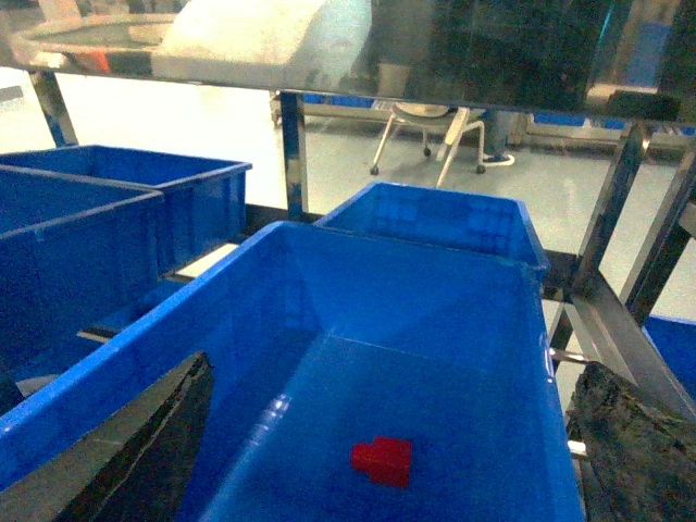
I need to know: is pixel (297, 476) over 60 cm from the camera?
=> no
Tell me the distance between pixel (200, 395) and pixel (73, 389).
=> around 24.9 cm
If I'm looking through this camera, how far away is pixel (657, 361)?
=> around 58.7 cm
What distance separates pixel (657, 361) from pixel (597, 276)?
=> around 29.9 cm
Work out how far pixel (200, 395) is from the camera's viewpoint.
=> around 8.8 cm
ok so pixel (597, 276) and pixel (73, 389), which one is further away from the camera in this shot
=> pixel (597, 276)
